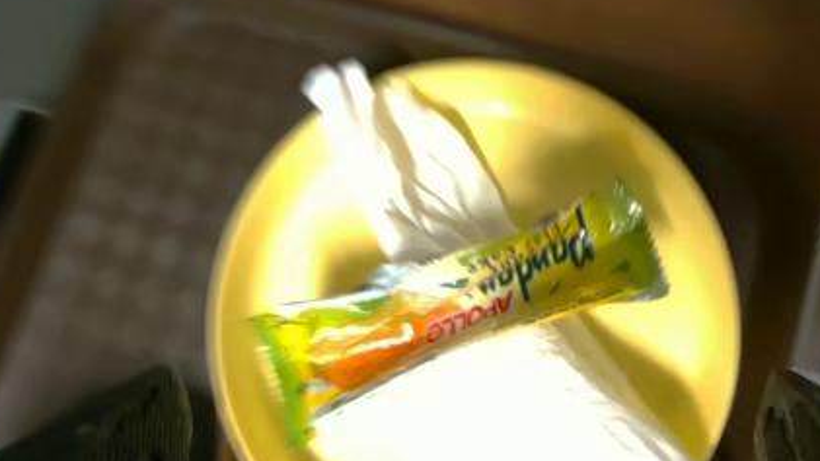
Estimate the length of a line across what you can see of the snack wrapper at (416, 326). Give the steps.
True size ~ 13.3 cm
Edge pixels: (275, 380), (651, 239)
Size in pixels = sqrt((651 - 275)**2 + (380 - 239)**2) = 402 px
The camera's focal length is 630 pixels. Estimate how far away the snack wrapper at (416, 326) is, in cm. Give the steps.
Depth = focal length * true size / size in pixels = 630 * 13.3 / 402 = 20.8 cm
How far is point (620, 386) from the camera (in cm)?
21.6
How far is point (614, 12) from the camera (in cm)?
26.9
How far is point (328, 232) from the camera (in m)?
0.245
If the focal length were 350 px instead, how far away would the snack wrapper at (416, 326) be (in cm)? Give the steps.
Depth = focal length * true size / size in pixels = 350 * 13.3 / 402 = 11.6 cm
